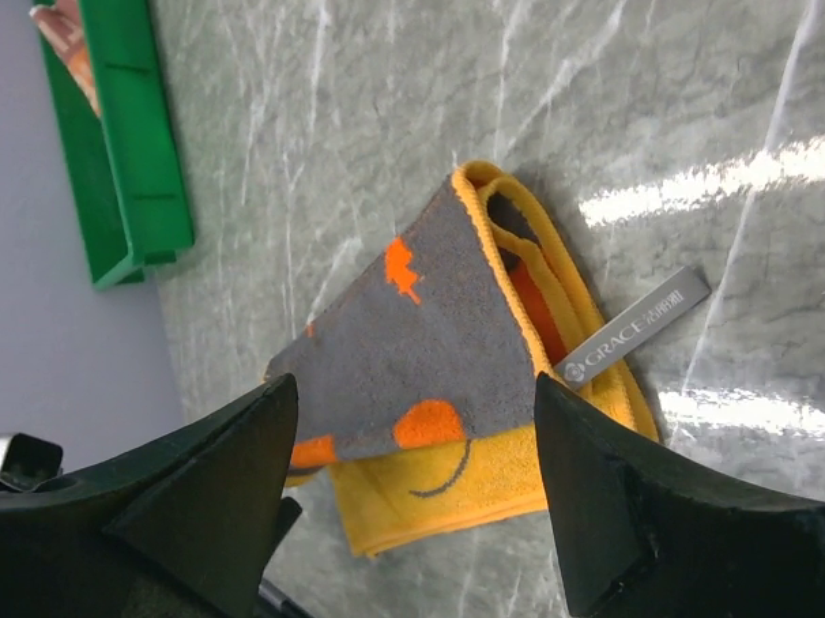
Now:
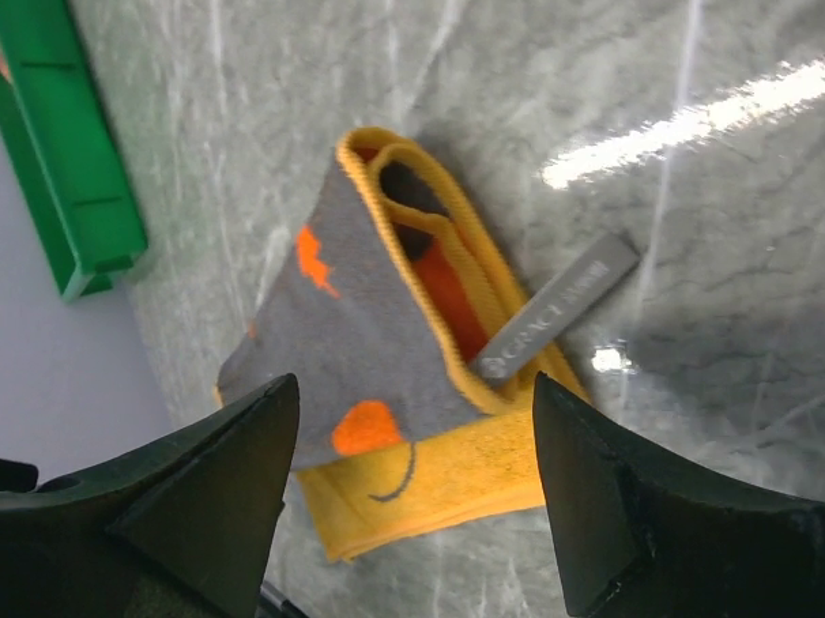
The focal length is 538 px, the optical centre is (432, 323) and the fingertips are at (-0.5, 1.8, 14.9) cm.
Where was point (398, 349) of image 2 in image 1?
[475, 353]
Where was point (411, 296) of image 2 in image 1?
[506, 305]
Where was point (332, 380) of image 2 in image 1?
[395, 379]
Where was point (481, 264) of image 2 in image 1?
[563, 286]
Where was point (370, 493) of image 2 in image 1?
[412, 489]
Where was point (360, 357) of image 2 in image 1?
[430, 359]
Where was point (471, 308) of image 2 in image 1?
[553, 321]
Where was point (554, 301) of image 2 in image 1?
[635, 320]
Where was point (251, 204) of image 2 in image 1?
[324, 215]
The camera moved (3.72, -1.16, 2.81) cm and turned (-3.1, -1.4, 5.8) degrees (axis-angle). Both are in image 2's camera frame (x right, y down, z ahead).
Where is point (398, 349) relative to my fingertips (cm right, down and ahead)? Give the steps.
Match in image 1: (475, 353)
Lens distortion: small
With the camera's turn undone = (475, 353) rotated by (3.1, 1.4, -5.8) degrees = (490, 319)
Shift in x = 490 - 398 = 92 px
Pixels from centre = 490 - 432 = 58 px
Depth = (focal length * move right - pixels from centre * move ahead) / shift = (538 * 3.72 - 58 * 2.81) / 92 = (2001.36 - 162.98) / 92 = 1838.38 / 92 = 20.0 cm
Right of the camera = (x - centre x) * depth / focal length = (398 - 432) * 20.0 / 538 = -1.3 cm
Down from the camera = (y - centre y) * depth / focal length = (349 - 323) * 20.0 / 538 = 1.0 cm
Offset = (right, down, depth) - fingertips = (-1.3, 1.0, 20.0) - (-0.5, 1.8, 14.9) = (-0.8, -0.8, 5.1) cm
Would the fingertips close on that exact spot? no
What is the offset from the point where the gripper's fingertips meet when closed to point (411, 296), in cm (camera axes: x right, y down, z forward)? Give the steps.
Match in image 1: (506, 305)
Lens distortion: small
With the camera's turn undone = (506, 305) rotated by (3.1, 1.4, -5.8) degrees = (516, 268)
Shift in x = 516 - 411 = 105 px
Pixels from centre = 516 - 432 = 84 px
Depth = (focal length * move right - pixels from centre * move ahead) / shift = (538 * 3.72 - 84 * 2.81) / 105 = (2001.36 - 236.04) / 105 = 1765.32 / 105 = 16.8 cm
Right of the camera = (x - centre x) * depth / focal length = (411 - 432) * 16.8 / 538 = -0.7 cm
Down from the camera = (y - centre y) * depth / focal length = (296 - 323) * 16.8 / 538 = -0.8 cm
Offset = (right, down, depth) - fingertips = (-0.7, -0.8, 16.8) - (-0.5, 1.8, 14.9) = (-0.2, -2.6, 1.9) cm
Would the fingertips close on that exact spot? no
